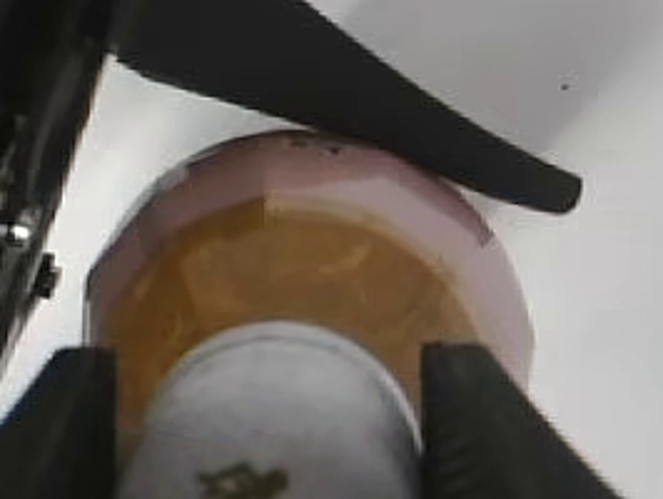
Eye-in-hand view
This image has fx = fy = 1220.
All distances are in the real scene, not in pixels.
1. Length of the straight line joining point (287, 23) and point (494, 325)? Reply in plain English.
Around 1.9 inches.
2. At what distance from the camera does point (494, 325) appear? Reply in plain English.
Maybe 6.3 inches.
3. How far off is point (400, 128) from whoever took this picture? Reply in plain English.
Approximately 6.7 inches.
